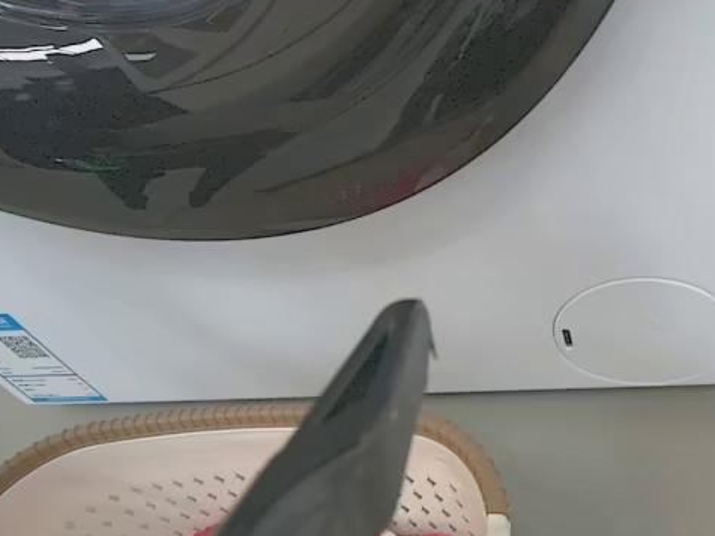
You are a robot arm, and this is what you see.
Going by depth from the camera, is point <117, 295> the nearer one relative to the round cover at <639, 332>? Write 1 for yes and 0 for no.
0

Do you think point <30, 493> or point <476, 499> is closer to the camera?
Point <476, 499>.

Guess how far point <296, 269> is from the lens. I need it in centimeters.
48.8 cm.

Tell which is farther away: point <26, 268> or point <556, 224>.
Point <26, 268>.

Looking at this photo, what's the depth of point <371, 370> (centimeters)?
9.5 cm.

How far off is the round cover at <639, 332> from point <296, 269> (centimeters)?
22.3 cm.

